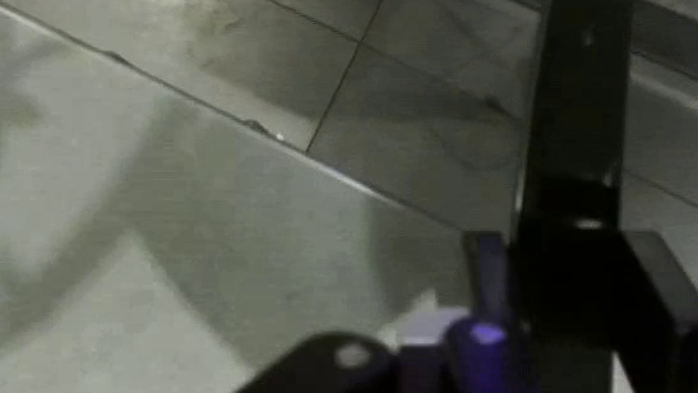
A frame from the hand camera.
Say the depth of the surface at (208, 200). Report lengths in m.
Approximately 0.310 m
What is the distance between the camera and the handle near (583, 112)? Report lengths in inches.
Approximately 6.2 in
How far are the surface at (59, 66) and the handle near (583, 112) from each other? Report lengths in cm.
Approximately 21.0 cm
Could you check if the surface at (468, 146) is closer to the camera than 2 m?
Yes
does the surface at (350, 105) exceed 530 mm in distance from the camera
Yes
